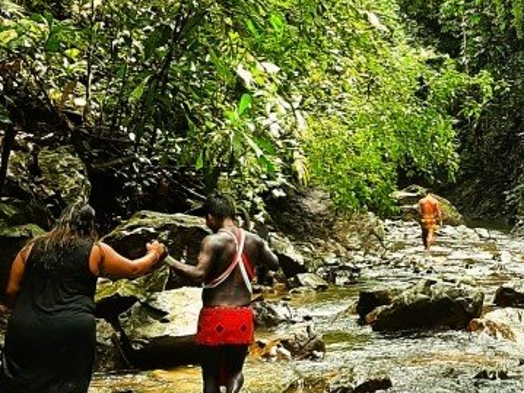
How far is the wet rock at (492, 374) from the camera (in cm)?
672.9
